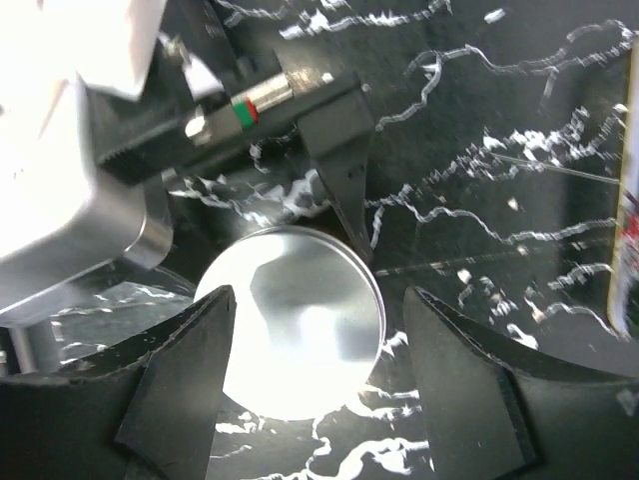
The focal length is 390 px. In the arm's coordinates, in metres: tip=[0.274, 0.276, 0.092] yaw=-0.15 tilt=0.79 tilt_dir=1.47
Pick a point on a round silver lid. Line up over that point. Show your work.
Round silver lid: at (310, 332)
Spot straight below the gripper: (320, 288)
Gap right in the picture: about -0.005 m
Gap up in the picture: about -0.019 m
Picture right, in the arm's axes = (cos(yaw), sin(yaw)) = (cos(-0.15), sin(-0.15)) = (0.989, -0.149)
Picture up, in the arm's axes = (-sin(yaw), cos(yaw)) = (0.149, 0.989)
Move = gap right * picture right + gap up * picture up = -0.005 * (0.989, -0.149) + (-0.019) * (0.149, 0.989) = (-0.008, -0.018) m
New position = tip + move = (0.274, 0.276) + (-0.008, -0.018) = (0.266, 0.258) m
Distance to move = sqrt((-0.008)^2 + (-0.018)^2) = 0.01970 m
Already lined up (within 0.02 m)? 0.01970 < 0.02, so yes
